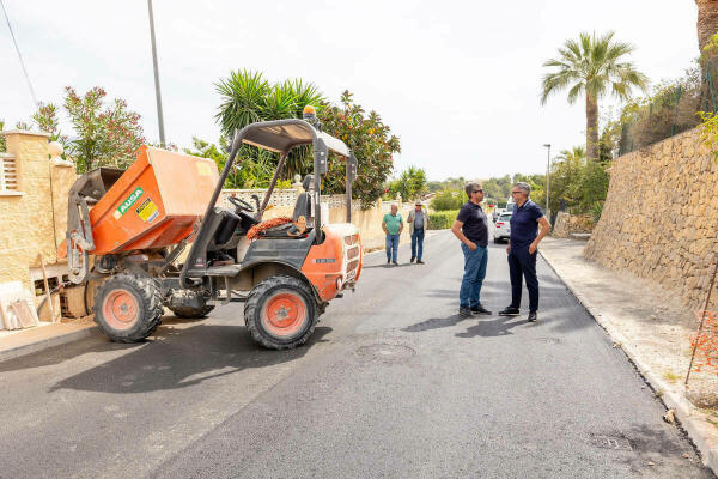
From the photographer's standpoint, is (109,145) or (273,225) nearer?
(273,225)

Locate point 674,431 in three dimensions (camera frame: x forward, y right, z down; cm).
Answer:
(354, 231, 141)

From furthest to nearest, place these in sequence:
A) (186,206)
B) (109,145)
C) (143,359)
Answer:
(109,145) → (186,206) → (143,359)

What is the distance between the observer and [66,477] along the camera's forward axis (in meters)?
3.01

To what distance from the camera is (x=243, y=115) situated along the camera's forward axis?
19.7 metres

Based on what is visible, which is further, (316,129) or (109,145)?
(109,145)

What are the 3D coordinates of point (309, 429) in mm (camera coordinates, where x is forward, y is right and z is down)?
(3609, -371, 1418)

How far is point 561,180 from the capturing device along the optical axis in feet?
101

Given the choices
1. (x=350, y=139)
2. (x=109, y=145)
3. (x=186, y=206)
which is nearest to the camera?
(x=186, y=206)

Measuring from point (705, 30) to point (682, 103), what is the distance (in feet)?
9.43

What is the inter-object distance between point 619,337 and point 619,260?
22.6 feet

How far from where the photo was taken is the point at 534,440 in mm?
3420

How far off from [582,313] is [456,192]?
52721mm

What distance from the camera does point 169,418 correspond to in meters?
3.84

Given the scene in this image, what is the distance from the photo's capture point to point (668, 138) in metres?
11.2

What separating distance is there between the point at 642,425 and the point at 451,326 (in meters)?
3.23

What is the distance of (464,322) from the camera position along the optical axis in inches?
274

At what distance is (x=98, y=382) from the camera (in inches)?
184

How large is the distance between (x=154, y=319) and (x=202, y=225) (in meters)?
1.30

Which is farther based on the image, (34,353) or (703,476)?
(34,353)

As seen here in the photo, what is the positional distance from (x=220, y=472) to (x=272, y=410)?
0.96m

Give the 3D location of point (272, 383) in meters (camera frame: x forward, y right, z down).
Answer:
(4.56, -0.82, 1.36)

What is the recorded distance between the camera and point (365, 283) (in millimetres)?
10828
